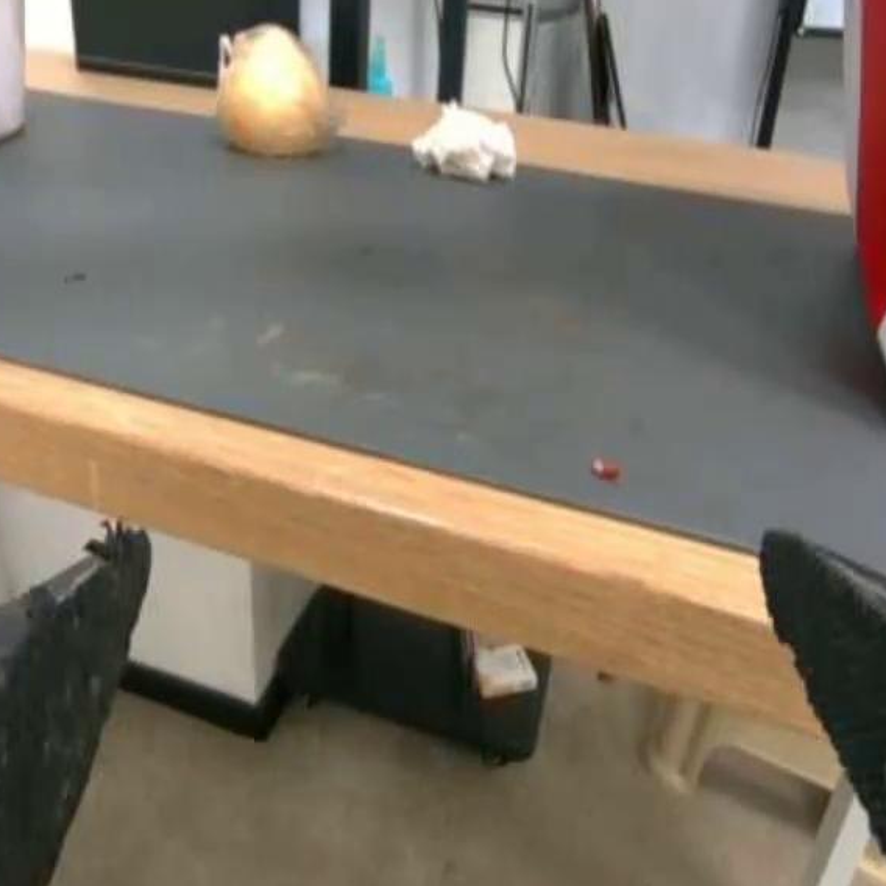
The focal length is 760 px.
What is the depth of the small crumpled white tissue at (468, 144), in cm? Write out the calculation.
Real size ≈ 6.3 cm
Opposite edges: (426, 131), (517, 161)
Size in the image = sqrt((517 - 426)^2 + (161 - 131)^2) = 96 px
Distance from the camera = focal length * real size / size in the image = 760 * 6.3 / 96 = 49.9 cm
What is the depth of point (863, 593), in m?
0.104
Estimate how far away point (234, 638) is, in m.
1.227
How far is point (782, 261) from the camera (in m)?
0.410
